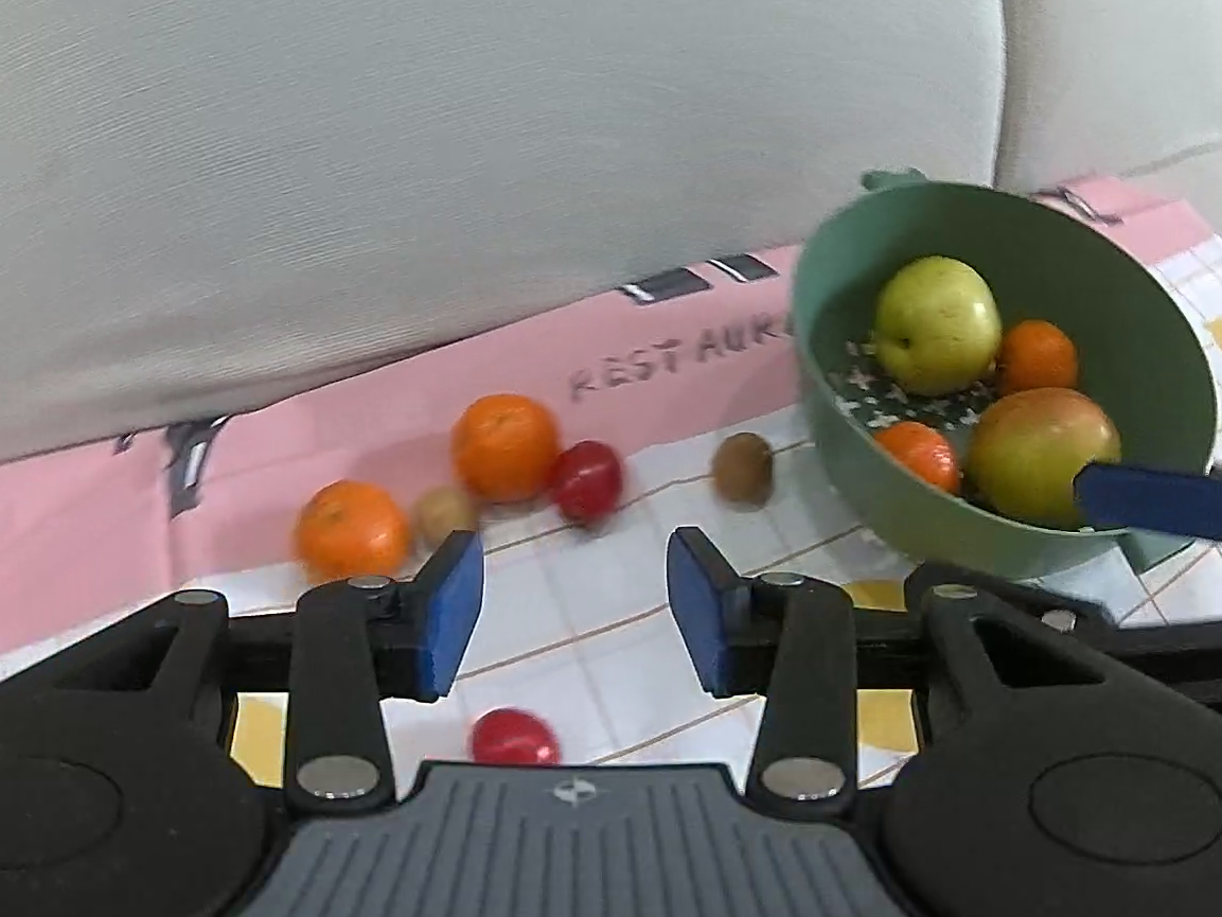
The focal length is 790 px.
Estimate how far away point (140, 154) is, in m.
0.33
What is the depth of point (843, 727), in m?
0.07
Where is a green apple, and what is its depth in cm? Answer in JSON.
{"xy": [937, 333], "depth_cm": 32.7}
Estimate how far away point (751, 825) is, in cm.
5.5
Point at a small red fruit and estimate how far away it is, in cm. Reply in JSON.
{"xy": [589, 472], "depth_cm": 32.3}
